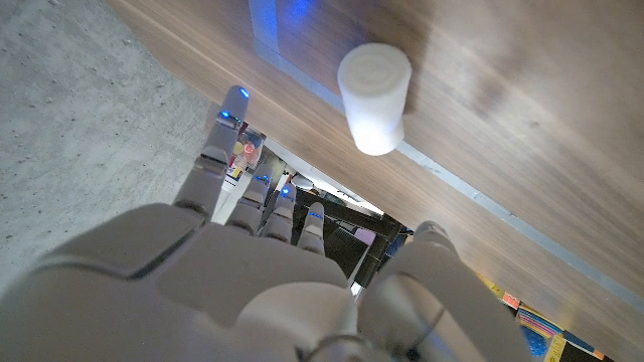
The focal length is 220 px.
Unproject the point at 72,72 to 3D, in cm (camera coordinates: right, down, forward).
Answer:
(-29.4, -12.6, 26.8)

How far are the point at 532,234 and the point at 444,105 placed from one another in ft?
0.517

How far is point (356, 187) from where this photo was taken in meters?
0.383

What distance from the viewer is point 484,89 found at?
0.101 metres

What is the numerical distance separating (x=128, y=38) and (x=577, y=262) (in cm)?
56.0

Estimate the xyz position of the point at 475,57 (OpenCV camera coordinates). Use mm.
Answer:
(64, -48, 90)

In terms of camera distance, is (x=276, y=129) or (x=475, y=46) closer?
(x=475, y=46)

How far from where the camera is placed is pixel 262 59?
186mm

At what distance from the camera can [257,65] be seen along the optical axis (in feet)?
0.655

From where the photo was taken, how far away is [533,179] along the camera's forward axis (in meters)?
0.133

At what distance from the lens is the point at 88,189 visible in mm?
355

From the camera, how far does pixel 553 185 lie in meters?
0.128

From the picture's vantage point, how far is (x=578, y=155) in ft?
0.337

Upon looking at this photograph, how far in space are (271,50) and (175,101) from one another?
381 mm

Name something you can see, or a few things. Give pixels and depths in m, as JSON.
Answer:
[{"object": "bandage", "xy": [374, 99], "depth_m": 0.104}]

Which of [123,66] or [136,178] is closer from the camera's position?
[123,66]

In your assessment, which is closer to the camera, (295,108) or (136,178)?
(295,108)

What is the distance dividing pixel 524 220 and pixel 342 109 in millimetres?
168
